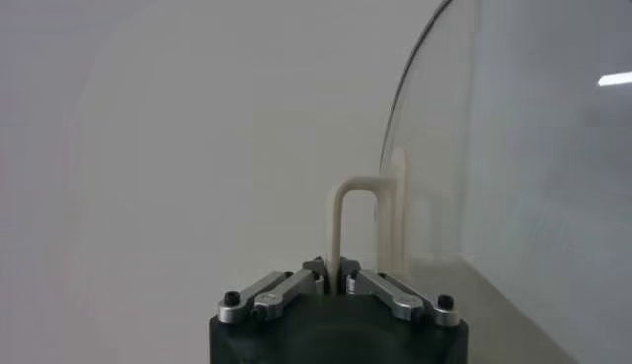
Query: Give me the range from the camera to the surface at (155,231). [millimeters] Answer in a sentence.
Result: The surface at (155,231) is at a depth of 457 mm.
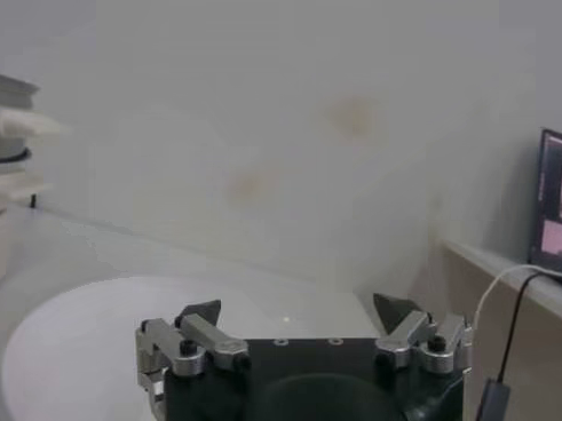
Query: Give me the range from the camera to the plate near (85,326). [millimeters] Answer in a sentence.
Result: The plate near (85,326) is at a depth of 373 mm.
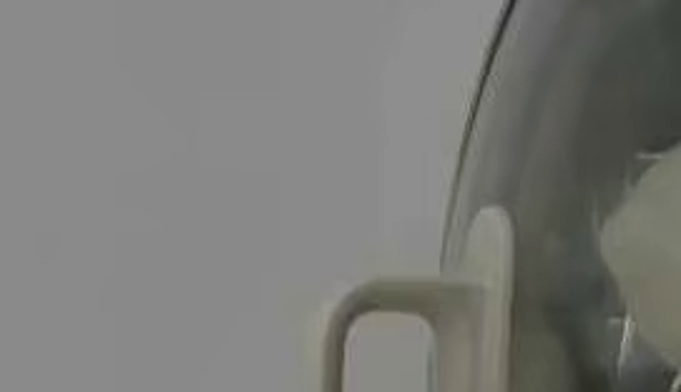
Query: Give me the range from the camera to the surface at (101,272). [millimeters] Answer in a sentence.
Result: The surface at (101,272) is at a depth of 507 mm.
